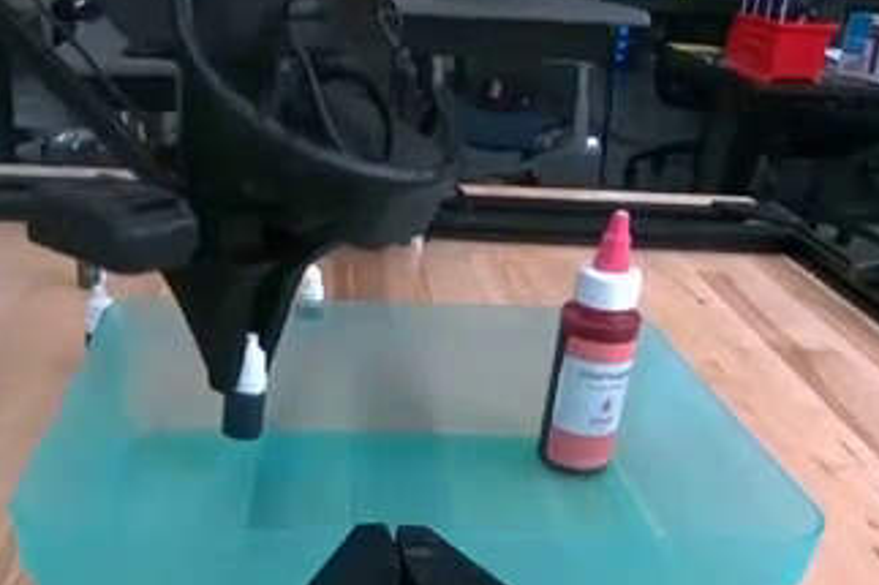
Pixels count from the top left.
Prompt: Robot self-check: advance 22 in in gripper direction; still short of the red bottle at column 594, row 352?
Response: no

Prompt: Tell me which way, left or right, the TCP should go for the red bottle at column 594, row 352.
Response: right

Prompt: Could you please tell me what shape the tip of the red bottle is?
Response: Tapered, like a cone

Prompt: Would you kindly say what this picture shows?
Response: It shows a black robotic gripper holding a small white-capped bottle near a red squeeze bottle, with a translucent teal container on a wooden table.

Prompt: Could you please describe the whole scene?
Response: A black robotic gripper on the left holds a small dark bottle with a white cap above a translucent teal container on a wooden table. A red bottle with a white collar and a pink pointed tip stands on the right, and a few more small white-capped bottles are further back. Behind the table is a dim room with desks, chairs and a red container.

